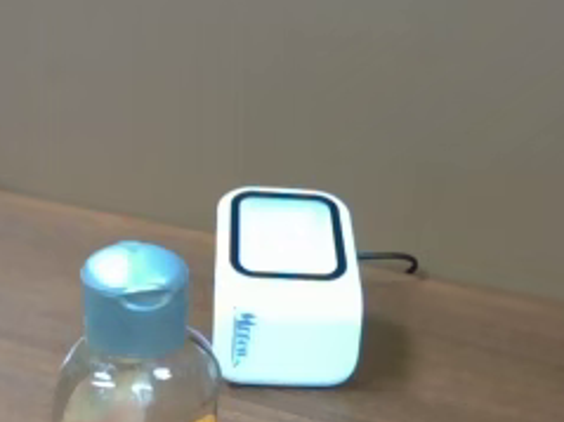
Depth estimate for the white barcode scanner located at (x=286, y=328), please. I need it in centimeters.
The white barcode scanner located at (x=286, y=328) sits about 45.5 centimeters away.
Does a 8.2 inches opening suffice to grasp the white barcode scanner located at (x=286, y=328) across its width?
Yes.
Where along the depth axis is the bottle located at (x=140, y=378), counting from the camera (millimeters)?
Its depth is about 229 millimeters.
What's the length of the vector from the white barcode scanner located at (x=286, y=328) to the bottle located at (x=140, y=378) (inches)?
Roughly 9.0 inches.
